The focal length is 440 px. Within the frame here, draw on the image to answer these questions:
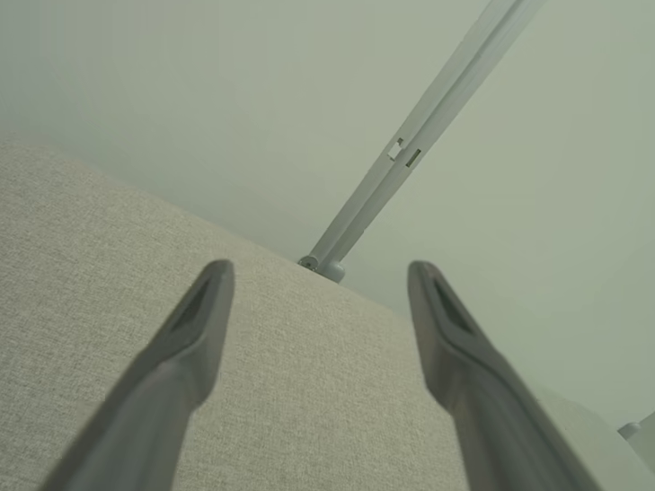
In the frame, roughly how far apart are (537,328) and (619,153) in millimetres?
395

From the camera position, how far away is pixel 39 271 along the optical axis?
26.9 centimetres

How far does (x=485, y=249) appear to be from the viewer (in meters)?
0.855

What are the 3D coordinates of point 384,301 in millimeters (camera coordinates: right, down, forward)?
(116, 113, 902)

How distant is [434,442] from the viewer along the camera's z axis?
1.189 ft

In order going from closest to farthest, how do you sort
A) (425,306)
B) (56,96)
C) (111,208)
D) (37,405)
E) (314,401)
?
(425,306) < (37,405) < (314,401) < (111,208) < (56,96)

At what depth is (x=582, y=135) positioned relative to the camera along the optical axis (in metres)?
0.752

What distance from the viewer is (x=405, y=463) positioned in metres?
0.325

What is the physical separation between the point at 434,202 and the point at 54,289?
2.136 feet

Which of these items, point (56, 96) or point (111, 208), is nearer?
point (111, 208)

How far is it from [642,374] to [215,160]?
110.0 centimetres

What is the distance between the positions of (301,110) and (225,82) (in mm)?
121

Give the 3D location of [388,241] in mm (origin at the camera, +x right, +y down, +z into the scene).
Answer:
(115, -9, 831)

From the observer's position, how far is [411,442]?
1.135 ft

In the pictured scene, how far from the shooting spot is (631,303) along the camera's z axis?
0.947 metres

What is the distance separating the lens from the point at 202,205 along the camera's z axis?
74.1 cm

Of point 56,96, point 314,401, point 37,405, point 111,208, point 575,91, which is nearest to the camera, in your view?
point 37,405

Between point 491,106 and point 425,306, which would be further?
point 491,106

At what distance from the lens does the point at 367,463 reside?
0.997 feet

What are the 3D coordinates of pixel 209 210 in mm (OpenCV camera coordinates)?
(-202, -61, 746)

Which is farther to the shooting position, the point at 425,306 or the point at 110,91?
the point at 110,91

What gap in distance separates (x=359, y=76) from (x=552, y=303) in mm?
627

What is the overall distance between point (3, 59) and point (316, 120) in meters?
0.464
